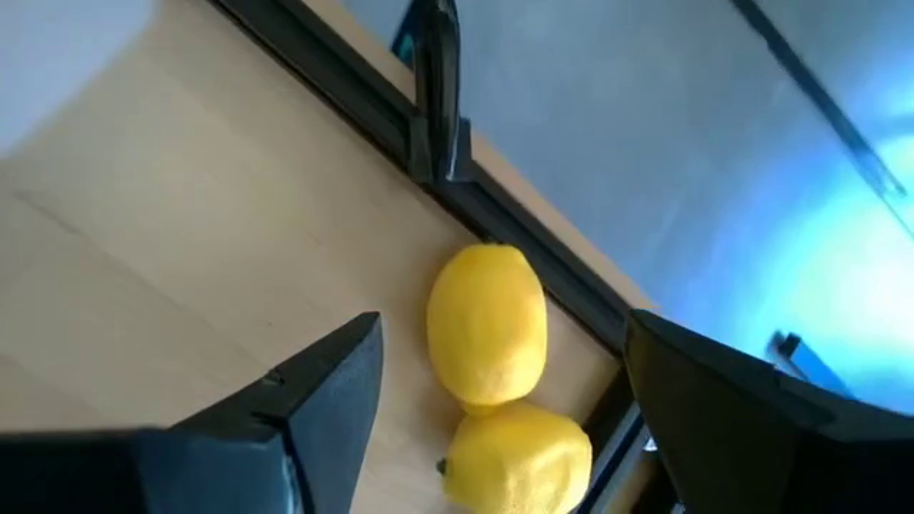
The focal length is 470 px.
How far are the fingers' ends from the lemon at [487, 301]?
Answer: 7.4 centimetres
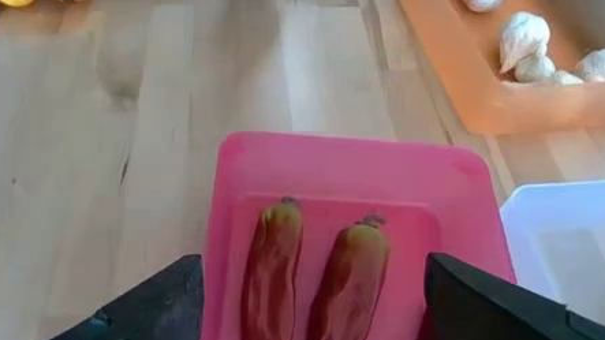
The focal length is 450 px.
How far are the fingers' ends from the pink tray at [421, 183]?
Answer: 25.7 centimetres
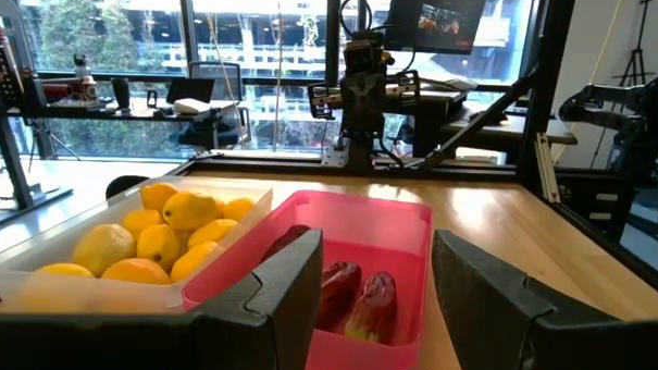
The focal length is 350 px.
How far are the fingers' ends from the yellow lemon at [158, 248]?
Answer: 35.7 centimetres
